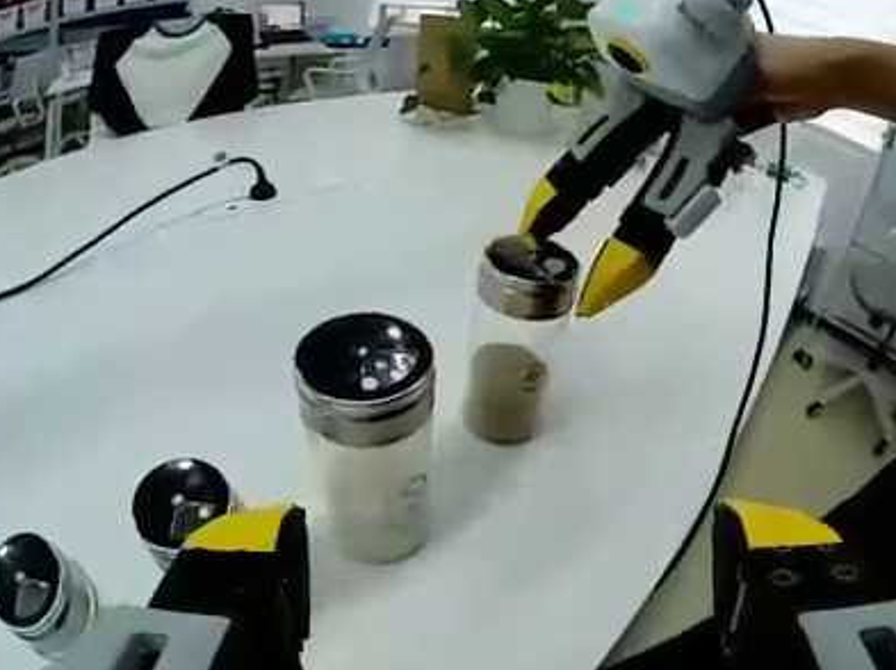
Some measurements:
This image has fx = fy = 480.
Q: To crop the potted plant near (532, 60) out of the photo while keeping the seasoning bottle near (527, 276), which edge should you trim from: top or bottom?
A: Top.
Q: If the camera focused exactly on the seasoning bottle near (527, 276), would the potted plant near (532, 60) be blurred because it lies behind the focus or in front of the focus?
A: Behind the focus.
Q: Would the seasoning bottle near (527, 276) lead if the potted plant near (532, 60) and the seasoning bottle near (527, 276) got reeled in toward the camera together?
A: Yes.
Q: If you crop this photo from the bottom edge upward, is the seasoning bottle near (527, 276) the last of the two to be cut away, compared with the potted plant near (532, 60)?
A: No.
